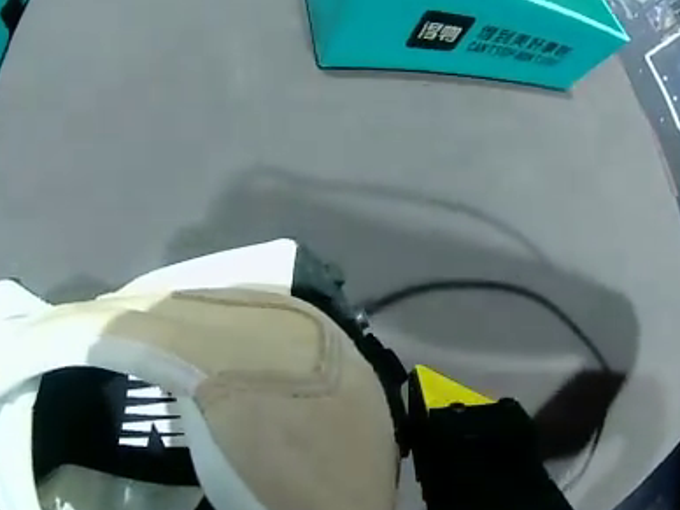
Depth of point column 475, row 216 from the viewer, in millimeters?
Answer:
348
Depth of point column 258, row 21 from the viewer, in millimeters?
Answer:
341
Depth of point column 572, row 191 from the viewer, in millimeters?
Answer:
390
Depth of point column 198, row 186 from the viewer, in millimeters?
Answer:
296
Depth of point column 547, row 281 from the viewer, in millimeters?
Answer:
353
Depth of point column 628, row 423 from the viewer, in millimeters?
Answer:
343
